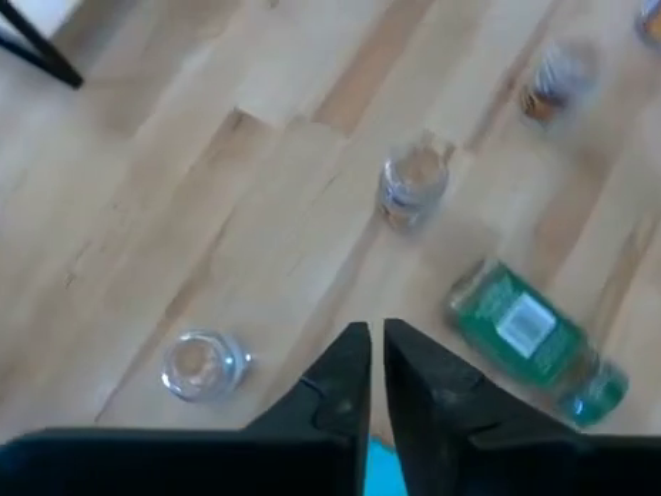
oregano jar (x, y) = [532, 338]
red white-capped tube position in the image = Not in the image
